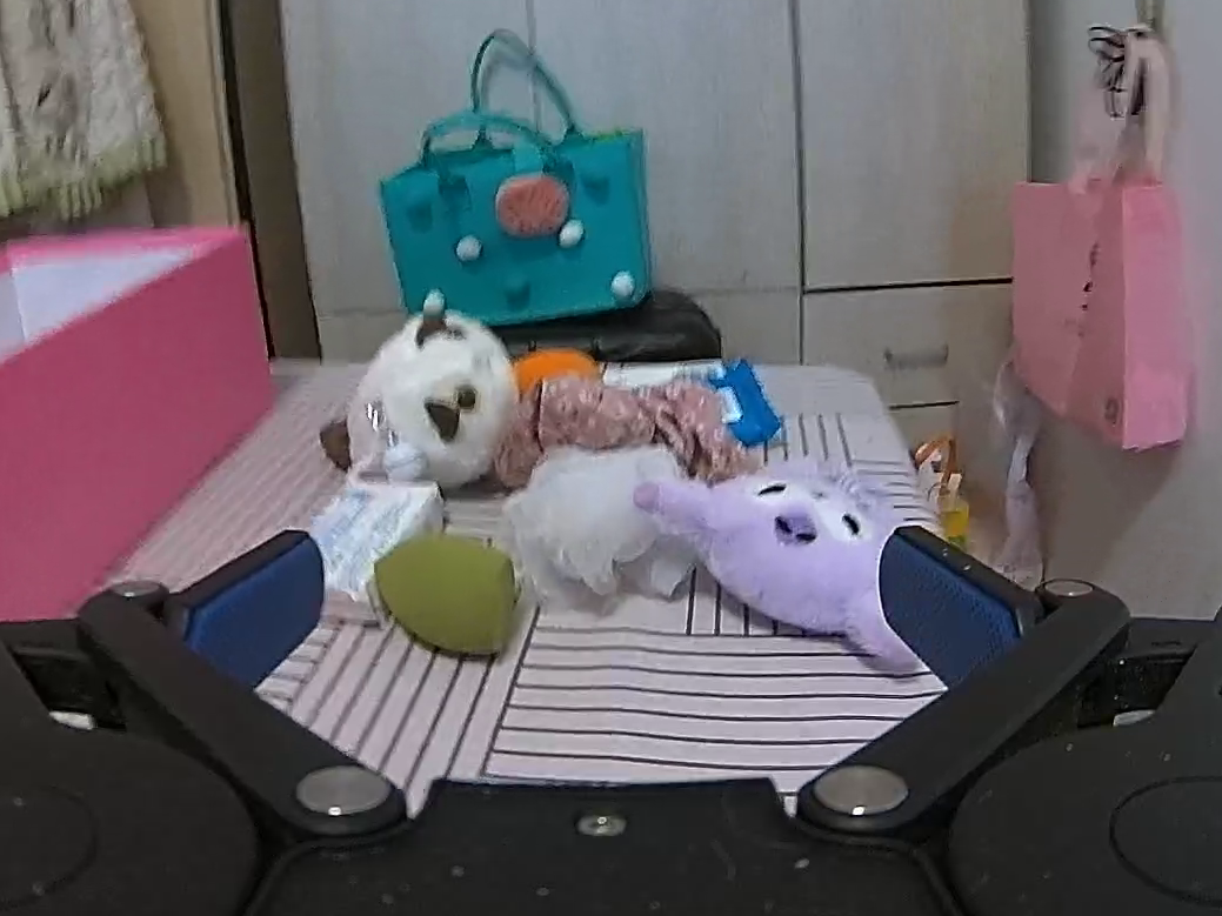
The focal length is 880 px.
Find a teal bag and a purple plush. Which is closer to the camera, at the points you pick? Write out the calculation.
Teal bag: at (513, 224), depth: about 100.2 cm
Purple plush: at (789, 547), depth: about 28.5 cm
Depths: 28.5 < 100.2
Closer to the camera: purple plush
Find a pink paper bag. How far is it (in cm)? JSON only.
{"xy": [1101, 306], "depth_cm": 81.4}
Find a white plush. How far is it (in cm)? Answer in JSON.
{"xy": [442, 406], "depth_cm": 37.3}
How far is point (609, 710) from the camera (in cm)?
26.0
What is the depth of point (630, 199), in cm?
102.8
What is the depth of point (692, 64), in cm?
114.1
